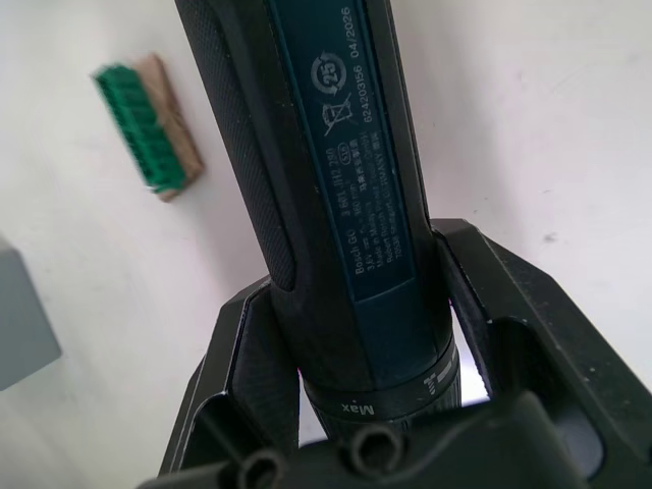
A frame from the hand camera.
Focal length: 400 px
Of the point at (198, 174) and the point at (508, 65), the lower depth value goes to the point at (508, 65).
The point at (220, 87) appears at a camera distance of 6.2cm.
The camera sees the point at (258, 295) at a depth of 8.0cm.
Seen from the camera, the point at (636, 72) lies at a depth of 9.5cm.
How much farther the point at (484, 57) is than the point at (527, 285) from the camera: 3.9cm.
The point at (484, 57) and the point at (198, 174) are 10.0cm apart.
